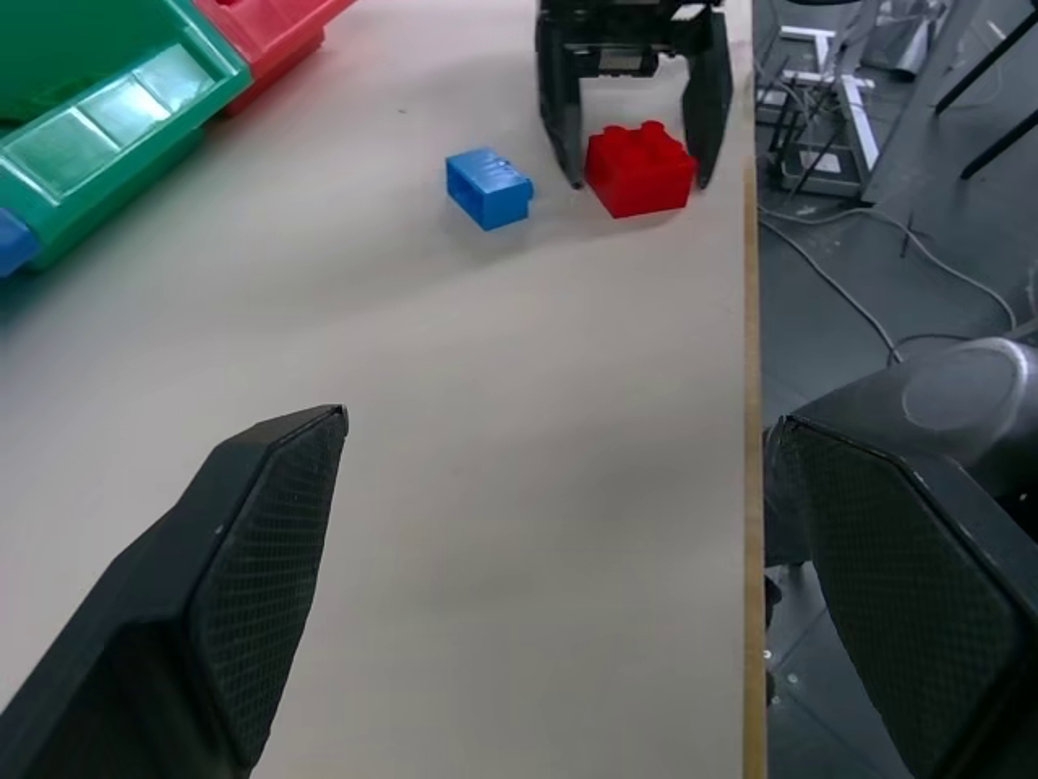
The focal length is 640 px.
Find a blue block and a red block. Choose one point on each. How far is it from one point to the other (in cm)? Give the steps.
Blue block: pixel (488, 187), depth ~ 23.1 cm
Red block: pixel (639, 171), depth ~ 23.3 cm
Offset across the image ~ 5.5 cm
Depth offset = 23.3 - 23.1 = 0.2 cm
Total distance = sqrt(offset across the image**2 + depth offset**2) = sqrt(5.5**2 + 0.2**2) = 5.5 cm
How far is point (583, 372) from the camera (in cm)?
19.2
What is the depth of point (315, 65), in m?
0.336
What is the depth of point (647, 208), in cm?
24.5
